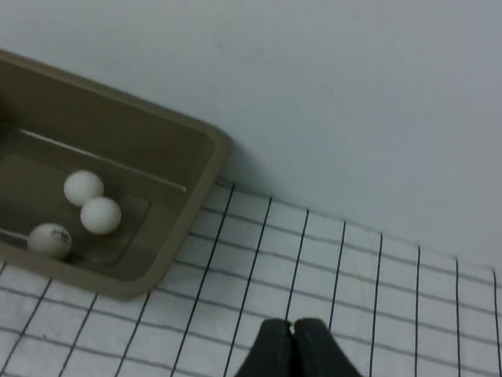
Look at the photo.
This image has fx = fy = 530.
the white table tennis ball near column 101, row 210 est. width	1.5 inches.
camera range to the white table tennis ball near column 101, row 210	21.4 inches.
